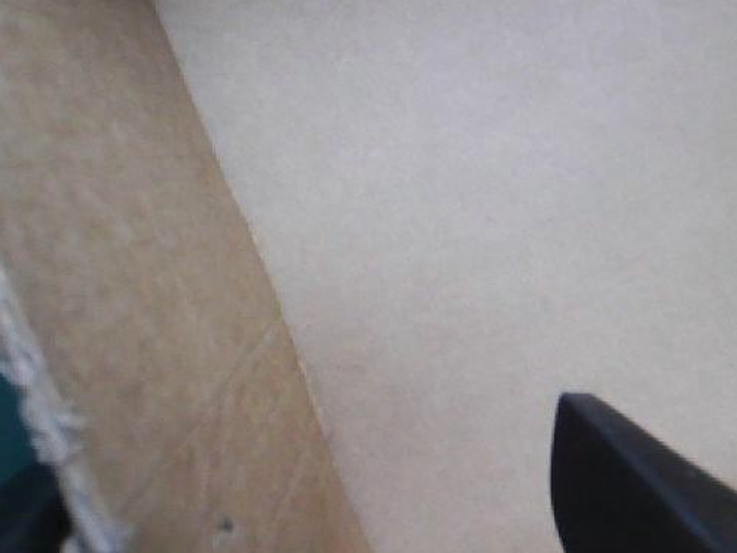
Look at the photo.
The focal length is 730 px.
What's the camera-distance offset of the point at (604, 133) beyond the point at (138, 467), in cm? 9.1 centimetres
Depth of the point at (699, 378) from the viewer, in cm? 19.5 centimetres
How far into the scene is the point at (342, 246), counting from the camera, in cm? 18.2 centimetres
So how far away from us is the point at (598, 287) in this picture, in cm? 19.0 centimetres
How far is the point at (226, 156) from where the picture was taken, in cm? 17.7 centimetres
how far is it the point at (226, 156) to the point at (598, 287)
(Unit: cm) 9.9 centimetres
